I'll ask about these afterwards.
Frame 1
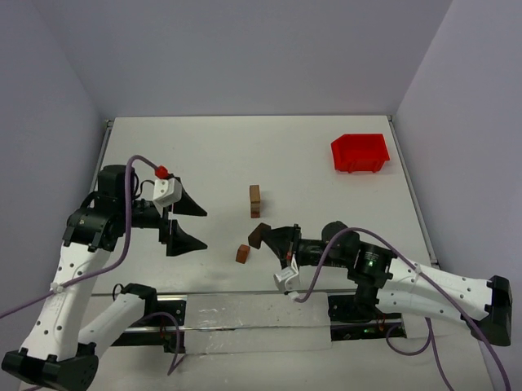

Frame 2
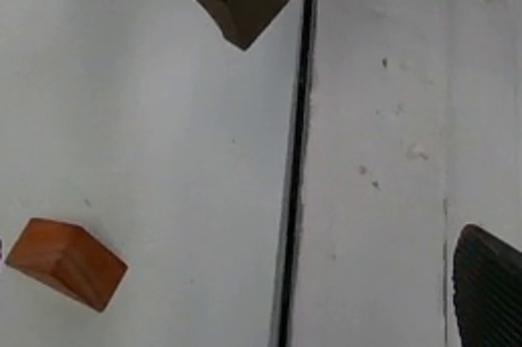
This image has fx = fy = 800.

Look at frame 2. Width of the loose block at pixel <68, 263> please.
0.032 metres wide.

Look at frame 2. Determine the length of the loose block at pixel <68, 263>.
It's 0.058 metres long.

